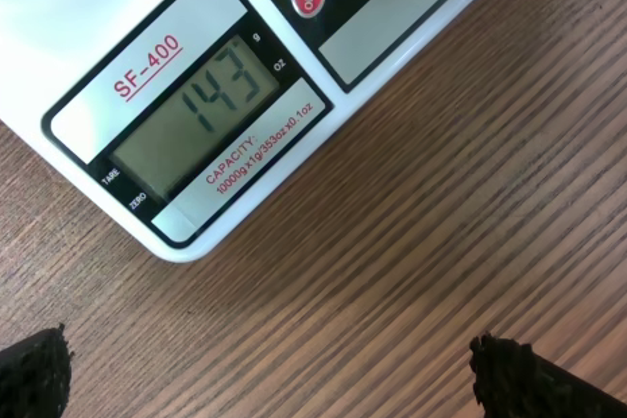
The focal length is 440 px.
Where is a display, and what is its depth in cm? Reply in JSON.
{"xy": [232, 84], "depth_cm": 13.0}
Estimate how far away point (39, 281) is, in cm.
15.0
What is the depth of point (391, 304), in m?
0.17
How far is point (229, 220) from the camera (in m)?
0.14
